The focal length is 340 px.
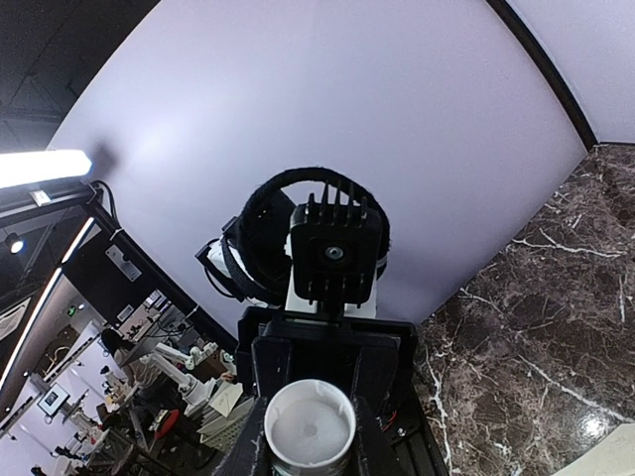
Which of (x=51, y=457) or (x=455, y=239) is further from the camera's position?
(x=51, y=457)

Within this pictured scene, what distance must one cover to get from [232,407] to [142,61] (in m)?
0.843

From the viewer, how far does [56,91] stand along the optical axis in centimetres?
241.8

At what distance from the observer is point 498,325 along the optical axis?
0.519 meters

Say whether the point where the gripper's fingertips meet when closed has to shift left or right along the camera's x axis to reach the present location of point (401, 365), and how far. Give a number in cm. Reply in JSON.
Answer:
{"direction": "right", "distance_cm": 5.4}

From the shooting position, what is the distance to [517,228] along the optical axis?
0.701 metres

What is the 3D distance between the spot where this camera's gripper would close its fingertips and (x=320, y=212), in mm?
72

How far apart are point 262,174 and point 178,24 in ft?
1.275

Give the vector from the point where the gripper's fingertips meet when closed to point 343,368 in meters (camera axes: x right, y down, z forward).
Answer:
(0.019, 0.018, 0.080)

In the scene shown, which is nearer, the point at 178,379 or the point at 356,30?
the point at 356,30

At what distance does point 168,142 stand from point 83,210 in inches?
10.21

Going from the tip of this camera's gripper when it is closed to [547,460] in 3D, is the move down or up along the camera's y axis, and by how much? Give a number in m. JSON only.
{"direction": "down", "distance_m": 0.211}

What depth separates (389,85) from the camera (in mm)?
636

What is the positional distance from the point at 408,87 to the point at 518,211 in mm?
383

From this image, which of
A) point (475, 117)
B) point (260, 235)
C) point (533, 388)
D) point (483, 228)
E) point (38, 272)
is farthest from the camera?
point (38, 272)

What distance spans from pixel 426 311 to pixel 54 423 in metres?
3.454

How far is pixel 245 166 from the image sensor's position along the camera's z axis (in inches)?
26.48

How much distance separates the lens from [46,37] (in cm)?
188.9

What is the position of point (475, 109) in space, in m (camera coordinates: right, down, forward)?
(0.365, -0.282, 0.646)

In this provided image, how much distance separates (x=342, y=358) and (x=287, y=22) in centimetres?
67.0

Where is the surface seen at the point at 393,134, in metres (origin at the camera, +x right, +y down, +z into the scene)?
(0.173, -0.213, 0.658)

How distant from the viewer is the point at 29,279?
384.1cm

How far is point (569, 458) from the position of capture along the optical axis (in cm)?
25.3

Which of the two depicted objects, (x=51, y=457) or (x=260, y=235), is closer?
(x=260, y=235)

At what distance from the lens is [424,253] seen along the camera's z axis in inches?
28.07

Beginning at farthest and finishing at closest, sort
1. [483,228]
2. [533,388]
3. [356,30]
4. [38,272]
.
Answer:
[38,272]
[483,228]
[356,30]
[533,388]

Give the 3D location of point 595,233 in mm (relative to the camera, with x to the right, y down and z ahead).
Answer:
(513, -10, 457)
